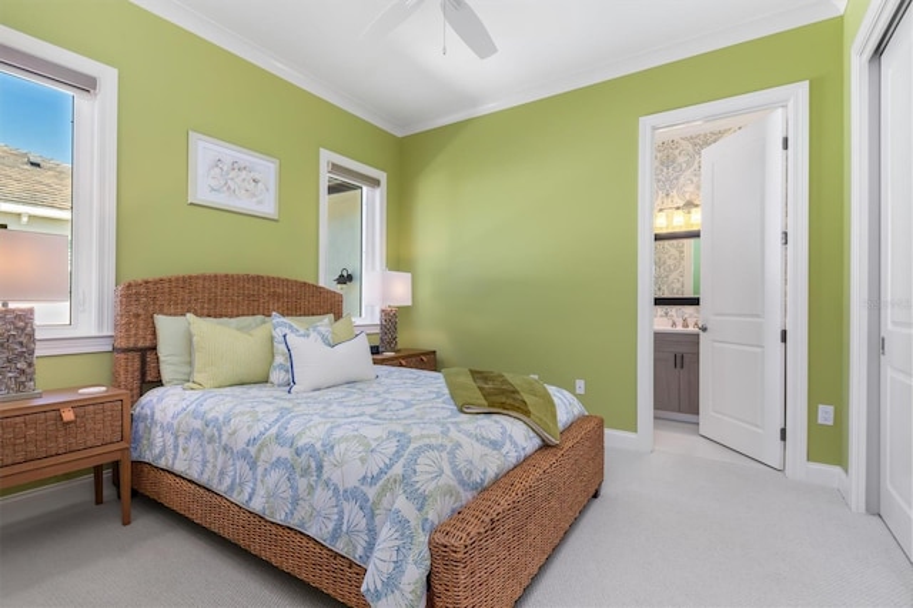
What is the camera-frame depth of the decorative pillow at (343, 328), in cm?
294.9
